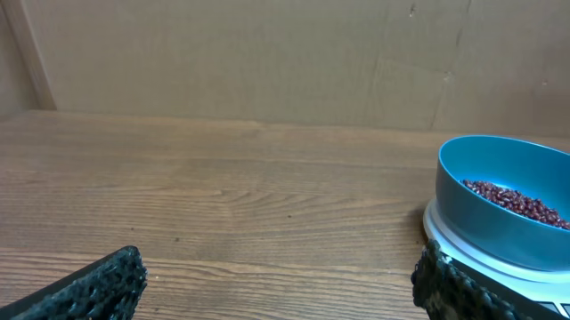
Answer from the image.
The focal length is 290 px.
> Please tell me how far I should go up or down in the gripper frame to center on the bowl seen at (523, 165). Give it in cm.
The gripper should go 8.4 centimeters down.
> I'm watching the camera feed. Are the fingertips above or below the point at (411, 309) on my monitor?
In the frame, the fingertips are above the point at (411, 309).
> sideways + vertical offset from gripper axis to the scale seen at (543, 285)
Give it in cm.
Move 23.2 centimeters right and 14.2 centimeters down.
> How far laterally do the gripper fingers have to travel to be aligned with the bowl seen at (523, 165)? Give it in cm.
That's 28.5 centimeters right.
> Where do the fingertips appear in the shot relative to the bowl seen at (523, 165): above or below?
The fingertips appear below the bowl seen at (523, 165) in the shot.
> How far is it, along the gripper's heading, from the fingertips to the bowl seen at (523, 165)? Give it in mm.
235 millimeters from the fingertips.
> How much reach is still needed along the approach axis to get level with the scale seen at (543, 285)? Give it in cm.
About 11.2 centimeters, forward only.
